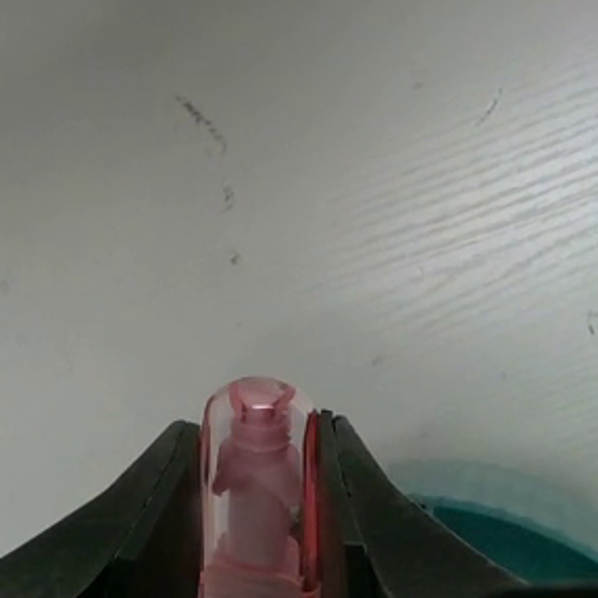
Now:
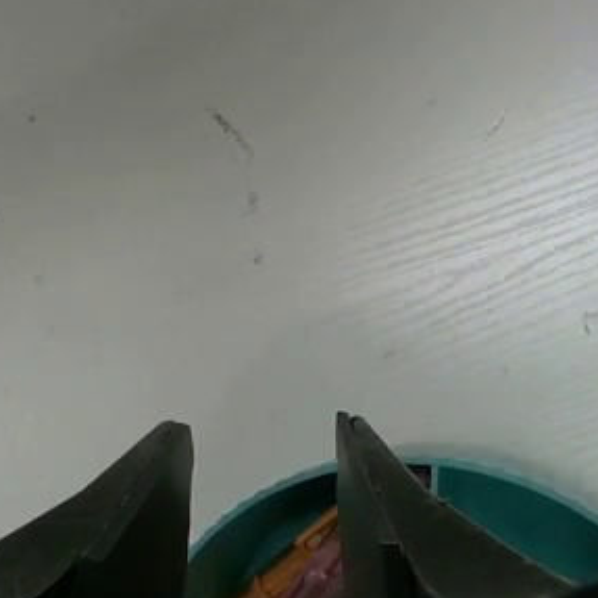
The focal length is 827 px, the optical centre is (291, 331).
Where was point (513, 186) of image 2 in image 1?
[509, 175]
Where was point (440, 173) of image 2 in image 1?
[430, 163]
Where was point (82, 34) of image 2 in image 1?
[41, 19]
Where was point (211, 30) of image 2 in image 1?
[179, 11]
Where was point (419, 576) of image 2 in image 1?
on the gripper
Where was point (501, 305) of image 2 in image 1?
[498, 305]
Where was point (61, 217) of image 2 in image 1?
[25, 218]
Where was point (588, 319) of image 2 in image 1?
[593, 319]
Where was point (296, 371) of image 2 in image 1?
[280, 380]
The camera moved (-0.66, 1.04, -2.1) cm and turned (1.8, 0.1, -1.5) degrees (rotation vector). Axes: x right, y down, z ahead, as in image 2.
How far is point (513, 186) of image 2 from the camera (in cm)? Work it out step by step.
Same point in image 1: (509, 175)
Lens distortion: small
With the camera's turn undone = (509, 175) rotated by (-1.8, -0.1, 1.5) degrees = (510, 208)
Disparity in y = 208 - 186 = 22 px
Pixels from centre = 208 - 331 = -123 px
Depth = (focal length · move down - pixels from centre · move ahead) / disparity = (827 · 1.04 - (-123) · (-2.1)) / 22 = (860.08 - 258.3) / 22 = 601.78 / 22 = 27.4 cm
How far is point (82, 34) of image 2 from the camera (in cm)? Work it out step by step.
Same point in image 1: (41, 19)
Lens distortion: small
With the camera's turn undone = (41, 19) rotated by (-1.8, -0.1, 1.5) degrees = (50, 42)
Disparity in x = 50 - 82 = -32 px
Pixels from centre = 50 - 291 = -241 px
Depth = (focal length · move right - pixels from centre · move ahead) / disparity = (827 · (-0.66) - (-241) · (-2.1)) / (-32) = (-545.82 - 506.1) / (-32) = -1051.92 / (-32) = 32.9 cm
